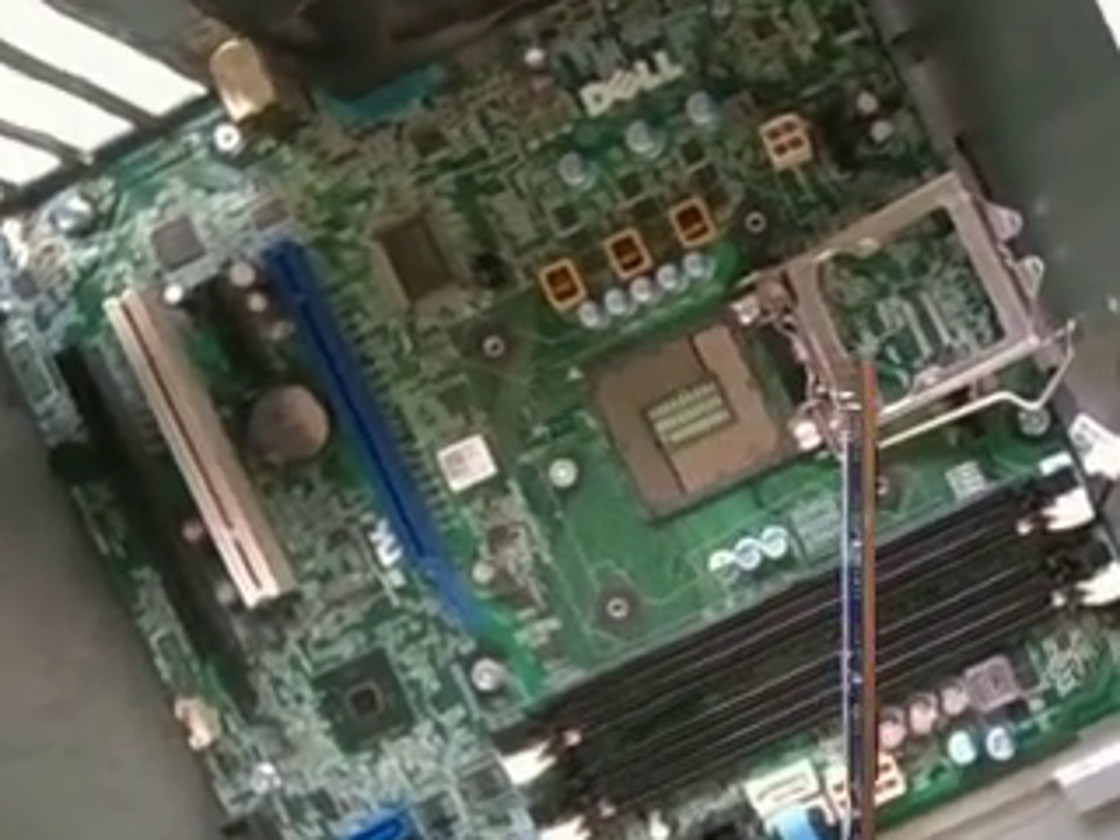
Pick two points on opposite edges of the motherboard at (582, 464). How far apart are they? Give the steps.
True size ≈ 24.8 cm
Edges: (148, 645), (1037, 276)
Apparent size = sqrt((1037 - 148)^2 + (645 - 276)^2) = 963 px
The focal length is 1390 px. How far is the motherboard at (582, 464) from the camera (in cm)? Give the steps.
Depth = focal length * true size / apparent size = 1390 * 24.8 / 963 = 35.8 cm
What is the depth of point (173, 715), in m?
0.367
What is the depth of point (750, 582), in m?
0.360
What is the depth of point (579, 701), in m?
0.356
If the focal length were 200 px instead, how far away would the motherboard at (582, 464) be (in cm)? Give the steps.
Depth = focal length * true size / apparent size = 200 * 24.8 / 963 = 5.2 cm
